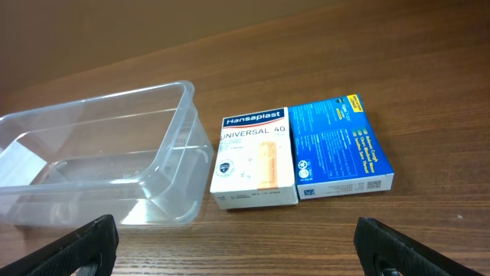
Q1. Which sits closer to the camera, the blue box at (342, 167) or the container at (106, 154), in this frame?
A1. the blue box

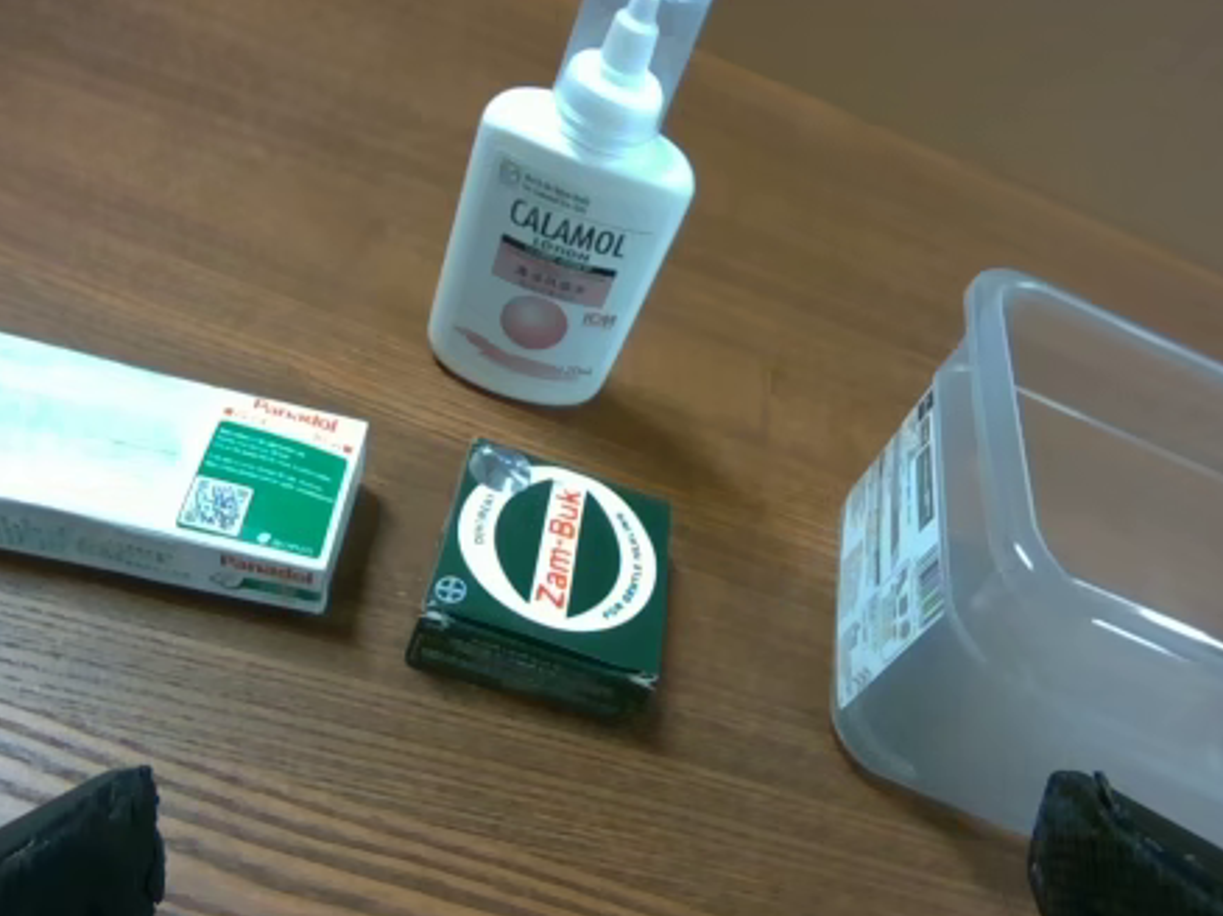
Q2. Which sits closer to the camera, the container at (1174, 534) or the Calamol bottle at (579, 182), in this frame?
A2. the Calamol bottle

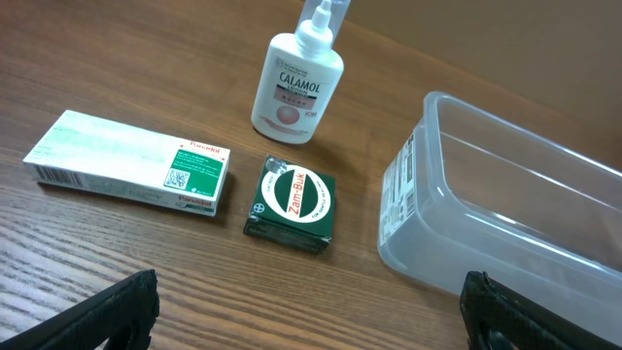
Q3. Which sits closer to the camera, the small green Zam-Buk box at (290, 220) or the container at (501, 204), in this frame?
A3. the small green Zam-Buk box

